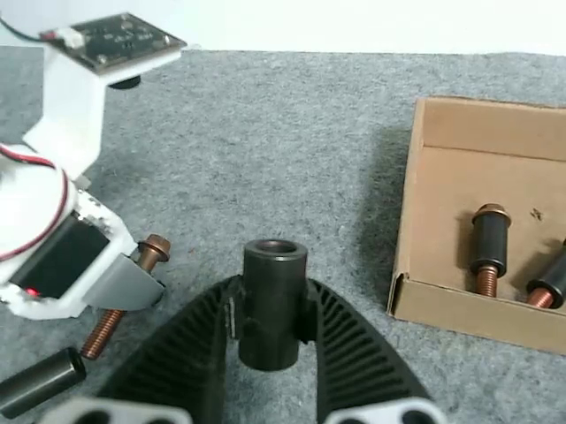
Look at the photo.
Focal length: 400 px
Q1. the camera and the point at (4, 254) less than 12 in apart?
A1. yes

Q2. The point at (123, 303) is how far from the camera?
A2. It's 18.3 cm away.

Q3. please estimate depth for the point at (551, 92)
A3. The camera is 35.1 cm from the point at (551, 92).

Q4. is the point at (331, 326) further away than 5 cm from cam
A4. yes

